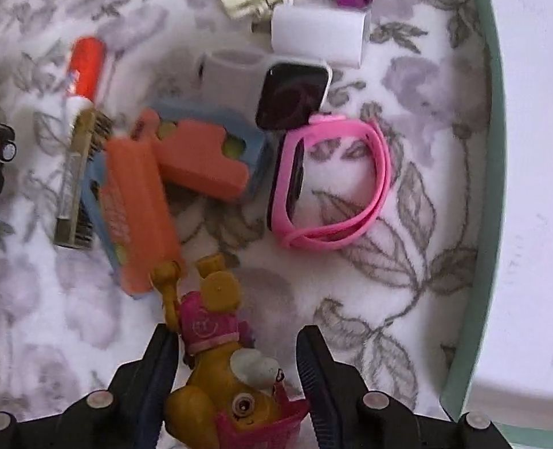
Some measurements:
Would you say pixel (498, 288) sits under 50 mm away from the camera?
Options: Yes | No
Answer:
No
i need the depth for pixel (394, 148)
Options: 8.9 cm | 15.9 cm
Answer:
15.9 cm
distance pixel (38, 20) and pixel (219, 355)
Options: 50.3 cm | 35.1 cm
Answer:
35.1 cm
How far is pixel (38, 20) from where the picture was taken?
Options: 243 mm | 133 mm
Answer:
243 mm
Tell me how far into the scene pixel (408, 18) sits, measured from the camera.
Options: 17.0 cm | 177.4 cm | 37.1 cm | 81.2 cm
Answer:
17.0 cm
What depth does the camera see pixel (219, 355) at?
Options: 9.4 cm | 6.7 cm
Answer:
9.4 cm
